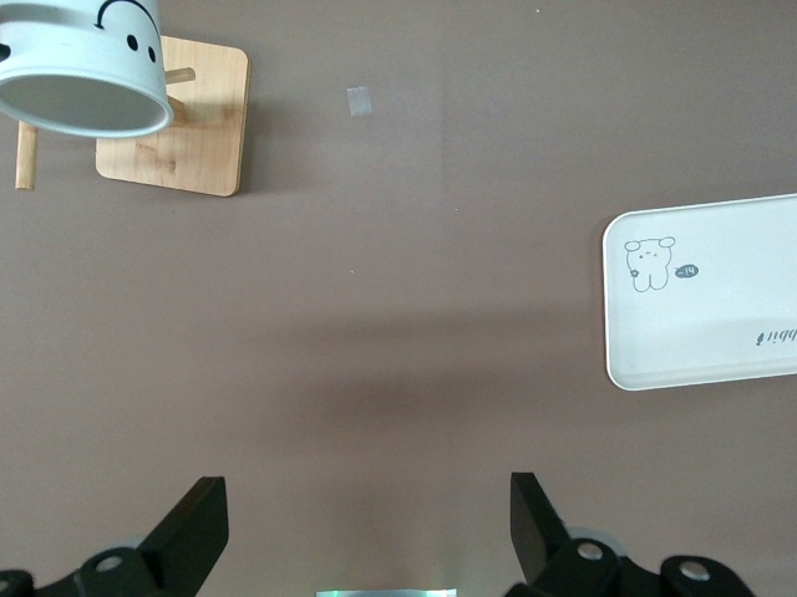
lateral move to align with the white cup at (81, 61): Left by 164 millimeters
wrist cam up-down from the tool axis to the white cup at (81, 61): Up by 185 millimeters
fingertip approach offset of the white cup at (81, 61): 111 millimeters
